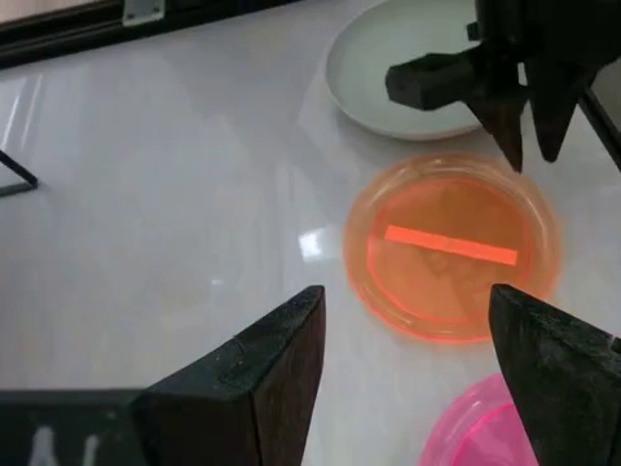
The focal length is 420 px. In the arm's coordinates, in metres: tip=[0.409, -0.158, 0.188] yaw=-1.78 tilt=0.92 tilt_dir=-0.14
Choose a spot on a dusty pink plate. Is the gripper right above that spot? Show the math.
Dusty pink plate: pixel (479, 435)
Spot straight below the gripper: (416, 424)
Offset right in the picture ≈ 0.039 m
Offset up in the picture ≈ -0.007 m
Picture right, in the arm's axes = (cos(yaw), sin(yaw)) = (cos(-1.78), sin(-1.78)) = (-0.208, -0.978)
Picture up, in the arm's axes = (-sin(yaw), cos(yaw)) = (0.978, -0.208)
Move = offset right × picture right + offset up × picture up = 0.039 × (-0.208, -0.978) + (-0.007) × (0.978, -0.208) = (-0.015, -0.037) m
Target = tip + move = (0.409, -0.158) + (-0.015, -0.037) = (0.394, -0.195) m
Distance to move = √((-0.015)² + (-0.037)²) = 0.040 m
Lined up (within 0.02 m)? 0.040 ≥ 0.02, so no
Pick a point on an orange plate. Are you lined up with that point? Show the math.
Orange plate: pixel (453, 227)
Spot straight below the gripper: (416, 424)
Offset right in the picture ≈ 0.037 m
Offset up in the picture ≈ 0.143 m
Picture right, in the arm's axes = (cos(yaw), sin(yaw)) = (cos(-1.78), sin(-1.78)) = (-0.208, -0.978)
Picture up, in the arm's axes = (-sin(yaw), cos(yaw)) = (0.978, -0.208)
Move = offset right × picture right + offset up × picture up = 0.037 × (-0.208, -0.978) + 0.143 × (0.978, -0.208) = (0.132, -0.066) m
Target = tip + move = (0.409, -0.158) + (0.132, -0.066) = (0.541, -0.224) m
Distance to move = √(0.132² + (-0.066)²) = 0.148 m
Lined up (within 0.02 m)? 0.148 ≥ 0.02, so no
